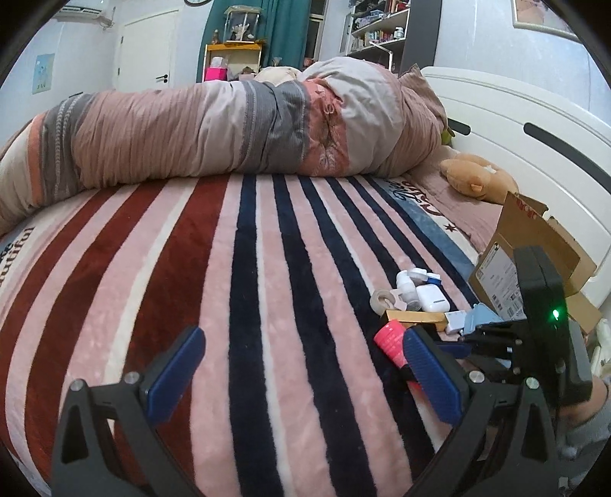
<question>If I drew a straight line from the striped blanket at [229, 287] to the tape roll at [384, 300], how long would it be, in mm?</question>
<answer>approx. 183 millimetres</answer>
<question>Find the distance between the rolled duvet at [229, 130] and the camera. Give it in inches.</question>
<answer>approx. 16.5 inches</answer>
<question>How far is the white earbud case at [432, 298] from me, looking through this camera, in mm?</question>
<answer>approx. 270 millimetres</answer>
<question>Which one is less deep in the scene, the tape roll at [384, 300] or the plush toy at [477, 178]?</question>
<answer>the tape roll</answer>
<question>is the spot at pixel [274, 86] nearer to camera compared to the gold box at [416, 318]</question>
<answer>nope</answer>
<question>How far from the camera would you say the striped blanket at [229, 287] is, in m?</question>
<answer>approx. 0.258 metres</answer>
